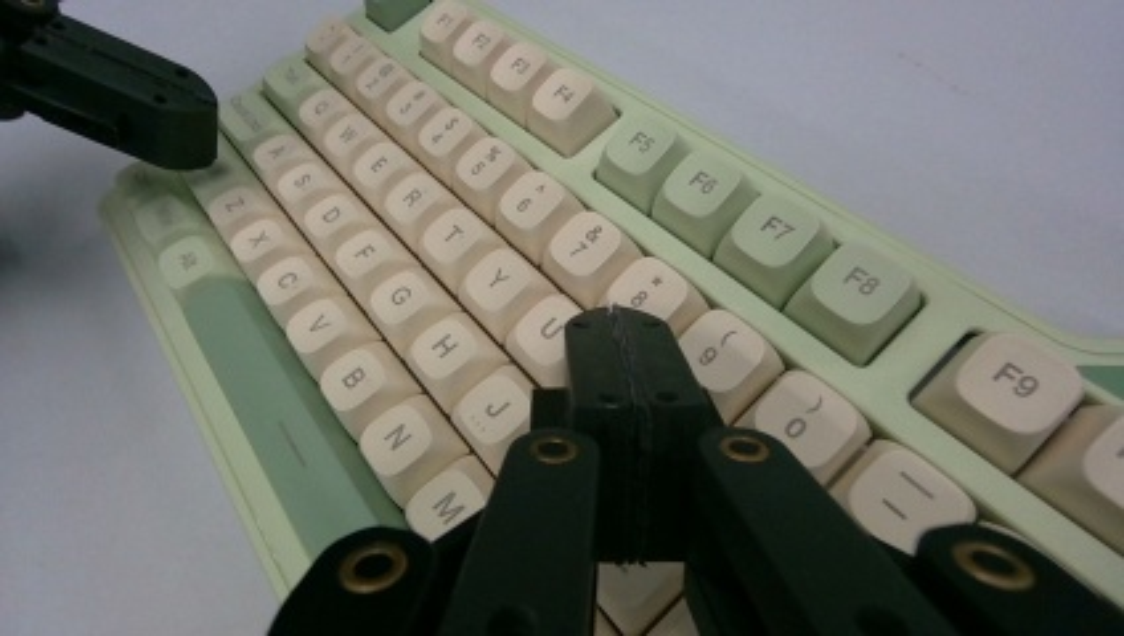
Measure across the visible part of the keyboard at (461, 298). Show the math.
Actual size ≈ 21.1 cm
Edge pixels: (140, 293), (1007, 307)
Apparent size = √((1007 - 140)² + (307 - 293)²) = 867 px
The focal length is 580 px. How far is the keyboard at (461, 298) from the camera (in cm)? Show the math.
Distance = focal length × actual size / apparent size = 580 × 21.1 / 867 = 14.1 cm
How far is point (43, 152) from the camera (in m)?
0.253
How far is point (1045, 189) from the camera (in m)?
0.150
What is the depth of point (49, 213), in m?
0.229
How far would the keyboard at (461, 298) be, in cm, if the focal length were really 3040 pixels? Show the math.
Distance = focal length × actual size / apparent size = 3040 × 21.1 / 867 = 74.0 cm
